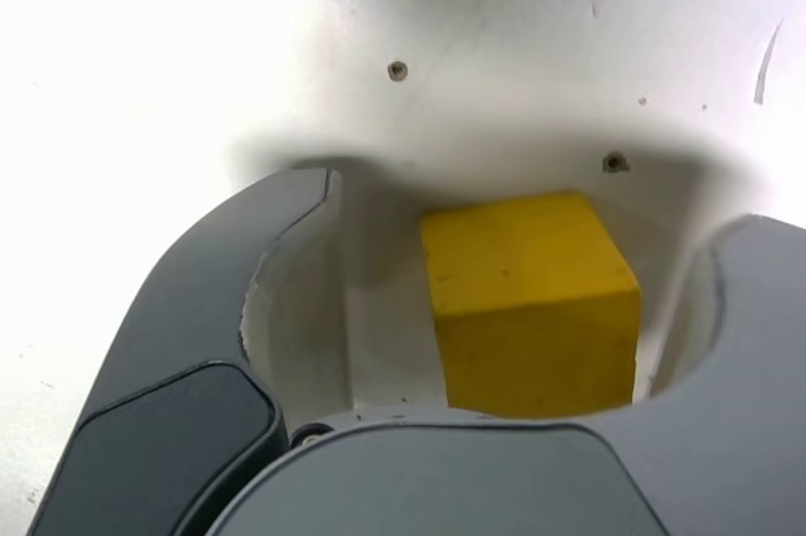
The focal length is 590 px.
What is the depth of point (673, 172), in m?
0.133
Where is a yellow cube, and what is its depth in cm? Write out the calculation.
Position in the image: (537, 300)
Endpoints: (435, 324), (639, 292)
Apparent span = √((639 − 435)² + (324 − 292)²) = 206 px
True span ≈ 3.7 cm
Depth = focal length × true span ÷ apparent span = 590 × 3.7 ÷ 206 = 10.6 cm
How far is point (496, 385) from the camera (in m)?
0.114
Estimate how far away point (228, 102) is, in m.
0.131
